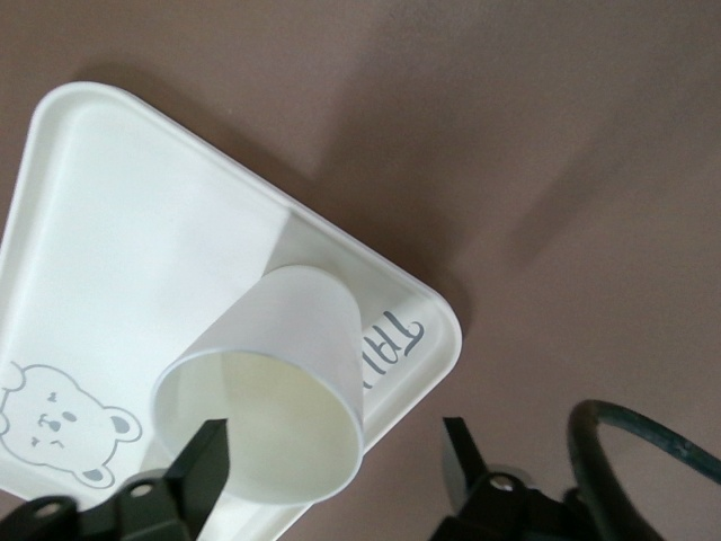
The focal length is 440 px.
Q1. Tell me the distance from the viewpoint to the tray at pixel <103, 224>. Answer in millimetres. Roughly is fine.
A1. approximately 216 millimetres

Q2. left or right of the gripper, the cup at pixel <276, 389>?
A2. left

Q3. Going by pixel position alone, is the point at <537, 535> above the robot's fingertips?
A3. no

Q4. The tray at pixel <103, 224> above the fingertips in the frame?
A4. yes

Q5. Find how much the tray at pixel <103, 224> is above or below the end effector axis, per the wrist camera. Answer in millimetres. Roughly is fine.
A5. 77 millimetres up

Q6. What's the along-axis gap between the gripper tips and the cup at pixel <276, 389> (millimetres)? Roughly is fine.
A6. approximately 34 millimetres

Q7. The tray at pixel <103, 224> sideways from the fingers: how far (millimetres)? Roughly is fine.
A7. 118 millimetres left

